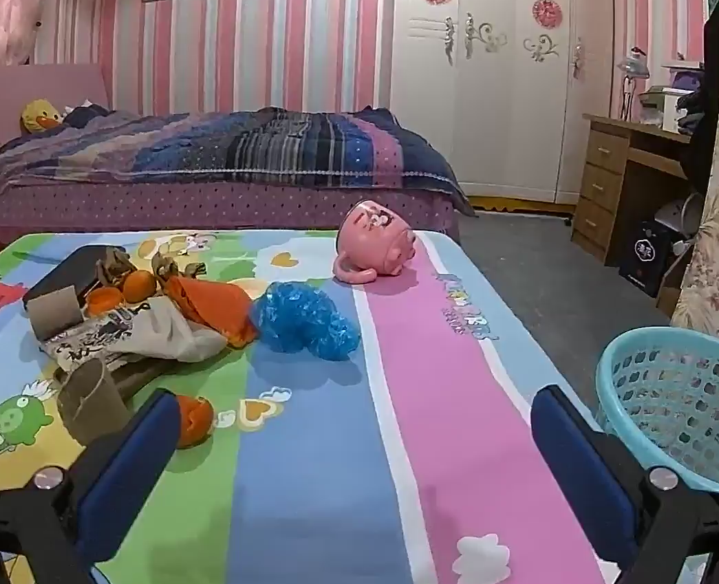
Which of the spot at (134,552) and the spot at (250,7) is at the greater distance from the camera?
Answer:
The spot at (250,7).
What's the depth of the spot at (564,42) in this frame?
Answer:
7.2 ft.
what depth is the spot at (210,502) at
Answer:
0.7 ft.
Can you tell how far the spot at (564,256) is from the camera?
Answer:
6.5 ft.
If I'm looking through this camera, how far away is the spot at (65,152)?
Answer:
4.1 ft.
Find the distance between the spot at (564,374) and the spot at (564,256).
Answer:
3.4 ft.
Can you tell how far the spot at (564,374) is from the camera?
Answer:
3.7 ft.
